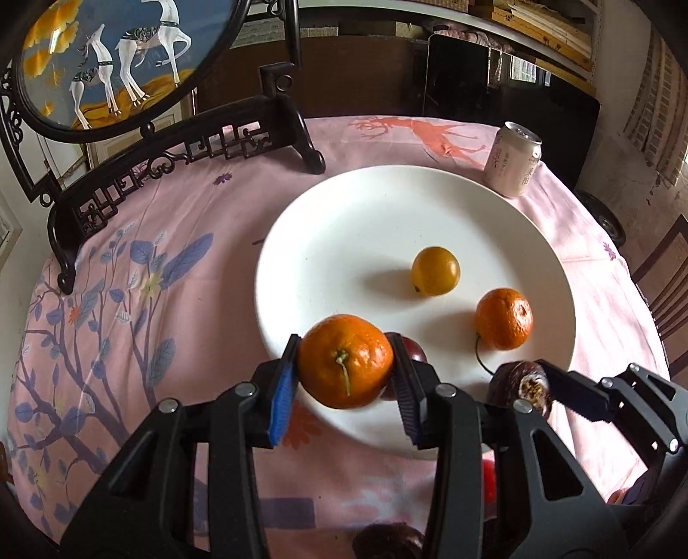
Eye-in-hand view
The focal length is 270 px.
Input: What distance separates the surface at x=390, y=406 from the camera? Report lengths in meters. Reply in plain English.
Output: The estimated depth of the surface at x=390, y=406 from the camera is 0.143 meters.
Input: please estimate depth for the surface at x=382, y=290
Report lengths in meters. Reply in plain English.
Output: The distance from the camera to the surface at x=382, y=290 is 0.200 meters.
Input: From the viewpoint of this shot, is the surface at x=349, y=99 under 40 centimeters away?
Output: No
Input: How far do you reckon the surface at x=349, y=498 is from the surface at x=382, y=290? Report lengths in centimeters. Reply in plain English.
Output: As the crow flies, the surface at x=349, y=498 to the surface at x=382, y=290 is 15.0 centimeters.
